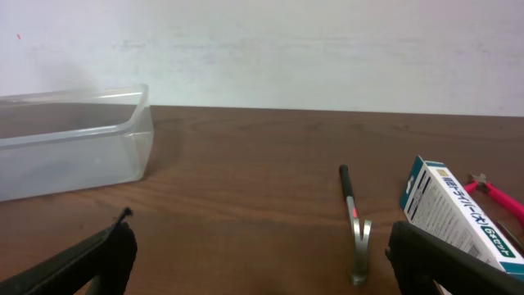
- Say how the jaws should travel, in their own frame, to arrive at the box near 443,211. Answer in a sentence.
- The fingertips will meet the box near 443,211 after a gripper-frame move of 17.5 cm to the right, 9.1 cm down and 13.3 cm forward.
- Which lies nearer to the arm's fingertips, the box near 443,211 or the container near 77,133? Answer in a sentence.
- Between the container near 77,133 and the box near 443,211, the end-of-arm tool is nearest to the box.
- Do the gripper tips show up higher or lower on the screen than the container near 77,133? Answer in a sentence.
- In the image, the gripper tips appear lower than the container near 77,133.
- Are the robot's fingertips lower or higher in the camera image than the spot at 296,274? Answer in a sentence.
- The robot's fingertips are higher in the camera image.
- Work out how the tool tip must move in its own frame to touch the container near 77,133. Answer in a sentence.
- Using the gripper's own axes, the move from the fingertips to the container near 77,133 is 22.7 cm to the left, 5.0 cm down and 22.9 cm forward.
